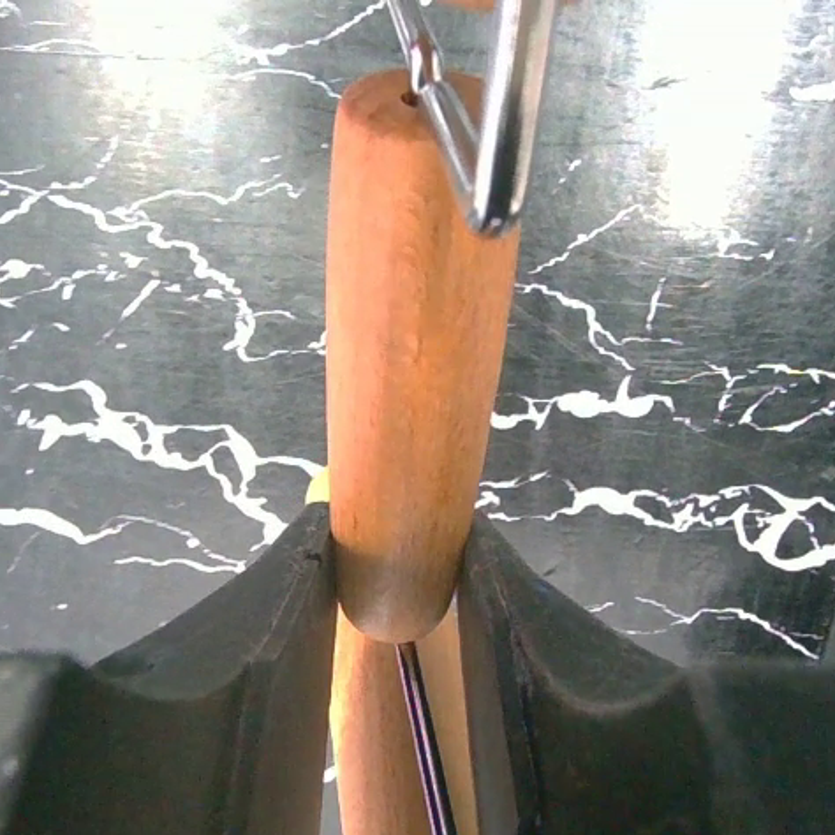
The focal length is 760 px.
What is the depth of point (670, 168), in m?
0.220
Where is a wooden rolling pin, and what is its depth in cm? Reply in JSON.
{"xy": [420, 277], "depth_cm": 8.1}
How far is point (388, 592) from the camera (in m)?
0.119
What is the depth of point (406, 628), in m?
0.125
